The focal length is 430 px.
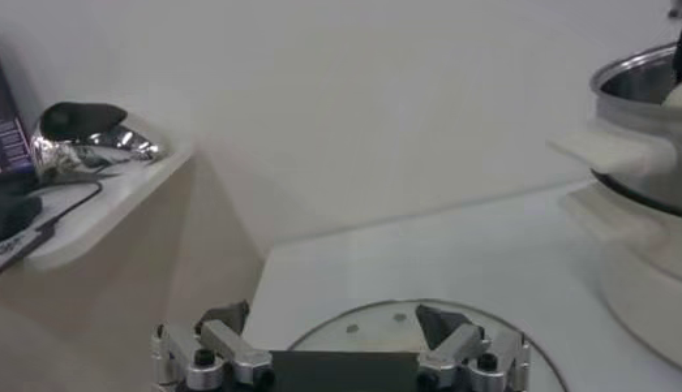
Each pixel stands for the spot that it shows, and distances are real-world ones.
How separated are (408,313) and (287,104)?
355 millimetres

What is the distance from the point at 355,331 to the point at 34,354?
756 millimetres

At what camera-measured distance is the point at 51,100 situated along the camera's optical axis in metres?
0.644

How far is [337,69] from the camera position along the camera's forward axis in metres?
0.629

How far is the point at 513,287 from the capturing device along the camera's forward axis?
493mm

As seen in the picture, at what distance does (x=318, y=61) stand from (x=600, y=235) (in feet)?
1.423

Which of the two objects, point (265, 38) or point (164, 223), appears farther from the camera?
point (164, 223)

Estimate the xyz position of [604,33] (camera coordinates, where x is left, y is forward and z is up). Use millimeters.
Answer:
(-365, 616, 226)

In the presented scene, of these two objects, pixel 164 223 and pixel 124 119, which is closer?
pixel 124 119

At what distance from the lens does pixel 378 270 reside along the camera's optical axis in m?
0.586

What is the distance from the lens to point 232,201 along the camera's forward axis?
2.312 ft

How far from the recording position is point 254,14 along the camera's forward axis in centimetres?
60.1

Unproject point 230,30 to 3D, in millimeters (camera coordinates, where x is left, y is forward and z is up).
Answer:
(159, 608, 236)

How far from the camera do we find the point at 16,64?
62.5cm

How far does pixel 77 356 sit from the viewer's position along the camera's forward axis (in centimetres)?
82.4

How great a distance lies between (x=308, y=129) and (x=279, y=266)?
21.5 cm

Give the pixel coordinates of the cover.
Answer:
(421, 341)

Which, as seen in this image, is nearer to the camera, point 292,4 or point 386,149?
point 292,4
